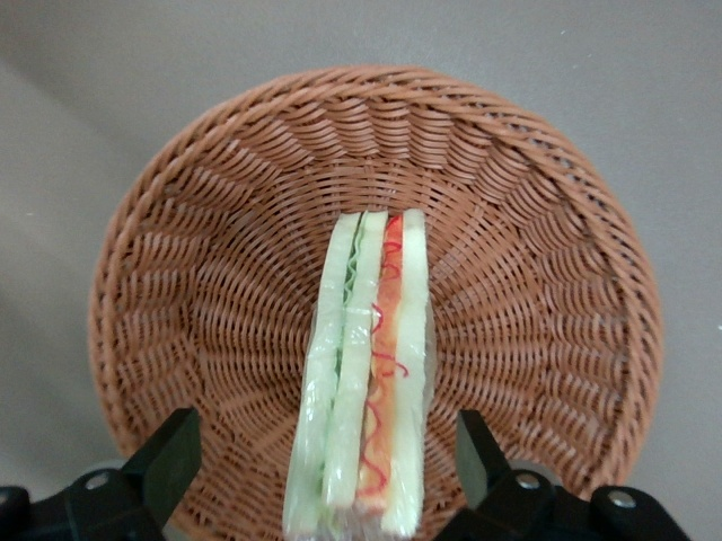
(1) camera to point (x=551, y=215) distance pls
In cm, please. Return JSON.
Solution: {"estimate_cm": 21.8}
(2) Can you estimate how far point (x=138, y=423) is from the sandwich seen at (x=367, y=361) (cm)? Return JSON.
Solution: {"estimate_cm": 15.5}
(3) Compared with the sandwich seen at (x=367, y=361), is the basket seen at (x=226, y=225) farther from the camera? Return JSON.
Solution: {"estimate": true}
